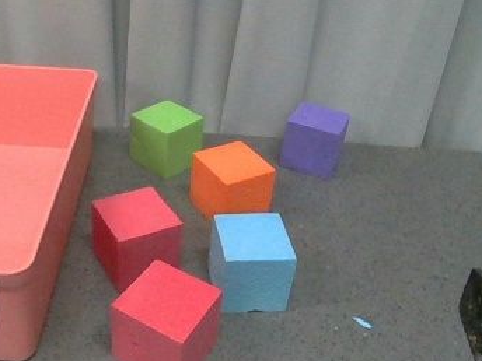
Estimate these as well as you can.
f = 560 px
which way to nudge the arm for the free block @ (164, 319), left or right left
